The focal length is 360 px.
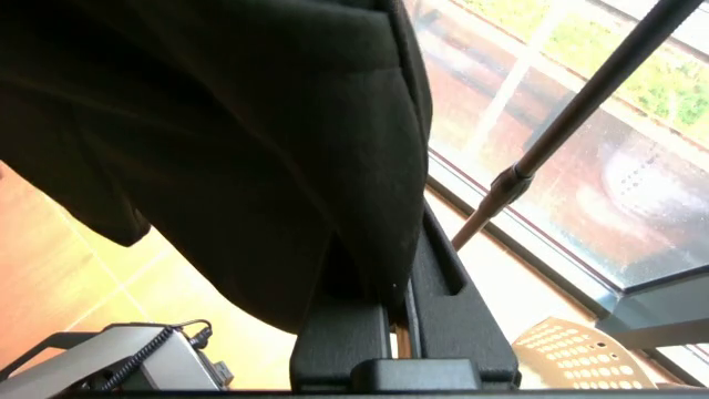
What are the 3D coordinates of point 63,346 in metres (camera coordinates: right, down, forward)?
(-0.631, 0.322, 0.776)

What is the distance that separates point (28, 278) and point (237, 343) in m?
0.64

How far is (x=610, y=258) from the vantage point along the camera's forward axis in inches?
43.43

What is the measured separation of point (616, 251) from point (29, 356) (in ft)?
5.18

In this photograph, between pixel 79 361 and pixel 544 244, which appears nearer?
pixel 79 361

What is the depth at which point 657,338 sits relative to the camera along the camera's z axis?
2.880 ft

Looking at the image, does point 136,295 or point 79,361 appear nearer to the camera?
point 79,361

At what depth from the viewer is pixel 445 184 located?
122.4 centimetres

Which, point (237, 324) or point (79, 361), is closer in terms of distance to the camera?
point (79, 361)

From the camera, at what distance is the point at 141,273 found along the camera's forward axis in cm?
104.8

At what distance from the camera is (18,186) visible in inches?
45.24

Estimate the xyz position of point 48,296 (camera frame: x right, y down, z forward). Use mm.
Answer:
(-857, 273, 1000)

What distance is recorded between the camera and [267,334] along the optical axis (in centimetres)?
99.8

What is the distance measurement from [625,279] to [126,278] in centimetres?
150.8

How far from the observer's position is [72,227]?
1.10 meters

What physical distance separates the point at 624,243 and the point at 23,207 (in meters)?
1.87

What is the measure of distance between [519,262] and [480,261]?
12.5cm

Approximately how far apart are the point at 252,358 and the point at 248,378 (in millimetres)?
50

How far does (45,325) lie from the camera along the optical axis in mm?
964

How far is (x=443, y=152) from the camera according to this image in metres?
1.28

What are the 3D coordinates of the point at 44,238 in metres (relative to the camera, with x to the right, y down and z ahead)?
(-0.931, 0.118, 1.075)
